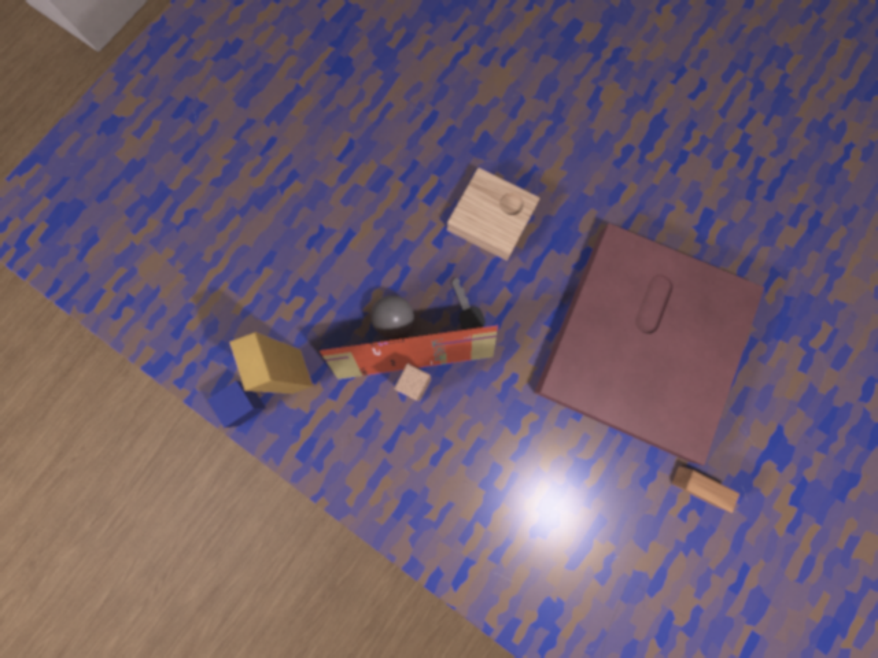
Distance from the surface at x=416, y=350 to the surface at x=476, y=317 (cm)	7.5
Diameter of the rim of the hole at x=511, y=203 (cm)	2.4
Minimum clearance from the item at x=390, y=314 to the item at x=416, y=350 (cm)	0.9
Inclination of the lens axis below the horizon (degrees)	81
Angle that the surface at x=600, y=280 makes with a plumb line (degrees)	90
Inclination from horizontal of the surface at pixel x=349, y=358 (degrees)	71
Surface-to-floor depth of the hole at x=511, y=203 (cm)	0.7
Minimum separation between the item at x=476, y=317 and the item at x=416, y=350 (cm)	0.6
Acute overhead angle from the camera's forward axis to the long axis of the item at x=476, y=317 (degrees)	22
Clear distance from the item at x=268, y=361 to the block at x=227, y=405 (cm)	2.9
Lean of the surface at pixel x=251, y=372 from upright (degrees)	90
